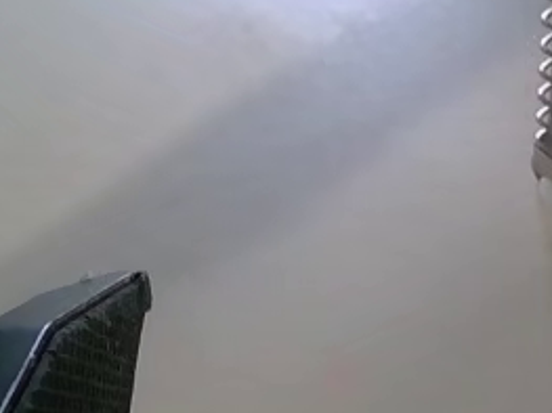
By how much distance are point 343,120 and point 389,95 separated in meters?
0.026

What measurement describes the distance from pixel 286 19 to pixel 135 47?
0.080 m

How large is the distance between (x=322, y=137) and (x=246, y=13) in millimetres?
118

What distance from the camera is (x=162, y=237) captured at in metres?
0.327

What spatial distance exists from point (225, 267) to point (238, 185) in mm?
46

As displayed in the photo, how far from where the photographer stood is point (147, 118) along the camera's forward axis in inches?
15.25

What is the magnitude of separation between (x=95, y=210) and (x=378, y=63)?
0.148 metres

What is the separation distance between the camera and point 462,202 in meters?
0.313

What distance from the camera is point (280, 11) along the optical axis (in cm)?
44.0

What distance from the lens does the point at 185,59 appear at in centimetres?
41.9

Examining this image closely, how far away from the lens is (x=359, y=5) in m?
0.434

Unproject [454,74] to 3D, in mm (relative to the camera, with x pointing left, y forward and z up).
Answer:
(-81, 375, 60)

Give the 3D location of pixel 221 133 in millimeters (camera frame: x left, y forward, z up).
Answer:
(24, 371, 32)

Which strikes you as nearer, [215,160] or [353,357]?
[353,357]

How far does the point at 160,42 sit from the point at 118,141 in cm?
8.0

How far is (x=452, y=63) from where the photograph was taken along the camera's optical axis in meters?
0.383

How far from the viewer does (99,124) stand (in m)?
0.391

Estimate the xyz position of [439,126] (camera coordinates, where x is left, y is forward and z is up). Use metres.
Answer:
(-0.069, 0.350, 0.034)

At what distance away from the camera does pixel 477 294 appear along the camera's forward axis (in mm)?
279
